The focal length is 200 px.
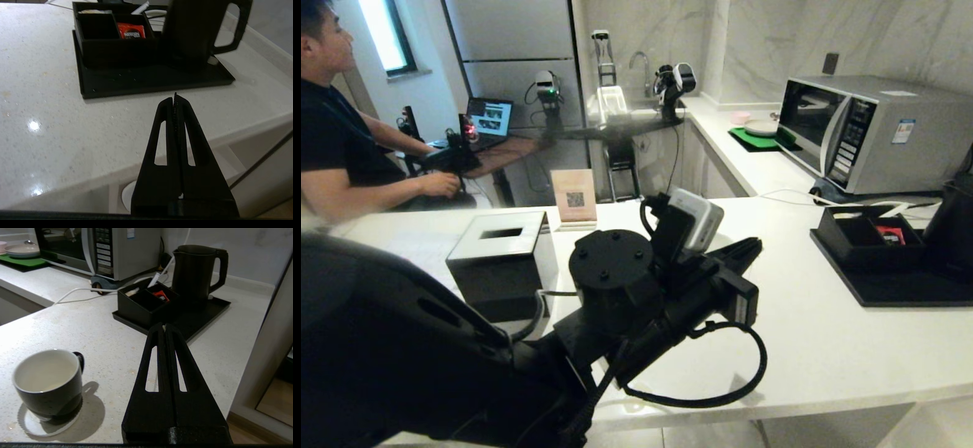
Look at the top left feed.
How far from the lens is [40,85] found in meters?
0.38

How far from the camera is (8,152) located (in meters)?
0.28

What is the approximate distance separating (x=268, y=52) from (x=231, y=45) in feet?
0.76

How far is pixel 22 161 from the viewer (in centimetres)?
27.6

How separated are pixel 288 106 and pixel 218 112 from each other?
189 mm

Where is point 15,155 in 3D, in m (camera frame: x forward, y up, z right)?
(0.281, -0.063, -0.181)

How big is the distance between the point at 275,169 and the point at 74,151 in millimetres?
637

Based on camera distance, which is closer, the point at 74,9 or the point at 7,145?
the point at 7,145

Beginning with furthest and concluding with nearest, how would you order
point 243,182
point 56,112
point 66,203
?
point 243,182
point 56,112
point 66,203

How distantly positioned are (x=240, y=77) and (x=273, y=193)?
443 millimetres

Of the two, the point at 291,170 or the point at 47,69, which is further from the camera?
the point at 291,170

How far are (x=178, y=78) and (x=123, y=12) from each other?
20.9 centimetres

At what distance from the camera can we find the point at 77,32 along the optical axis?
42.2 cm

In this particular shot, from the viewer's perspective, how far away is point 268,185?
2.175ft

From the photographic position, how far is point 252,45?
614 mm

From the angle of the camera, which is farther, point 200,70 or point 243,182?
point 243,182

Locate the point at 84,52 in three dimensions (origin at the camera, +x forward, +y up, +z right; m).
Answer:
(0.396, 0.115, -0.122)

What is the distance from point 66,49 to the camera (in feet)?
1.53

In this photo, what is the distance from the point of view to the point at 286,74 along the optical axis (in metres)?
0.53

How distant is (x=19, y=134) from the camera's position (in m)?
0.30

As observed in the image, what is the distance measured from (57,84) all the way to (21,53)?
12.9cm

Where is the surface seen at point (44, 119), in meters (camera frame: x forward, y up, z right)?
(0.327, -0.016, -0.166)

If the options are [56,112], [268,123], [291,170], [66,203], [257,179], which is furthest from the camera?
[257,179]
